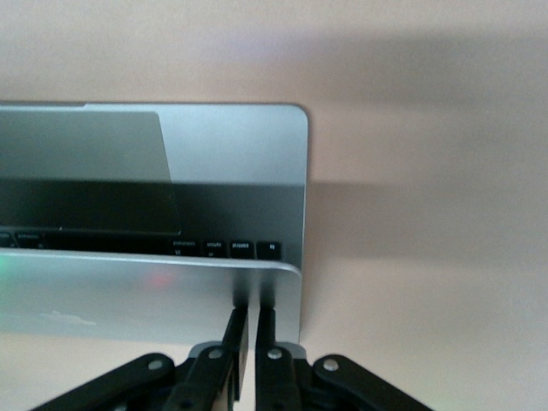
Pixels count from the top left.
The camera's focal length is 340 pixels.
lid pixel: (126, 292)
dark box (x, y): Not in frame.
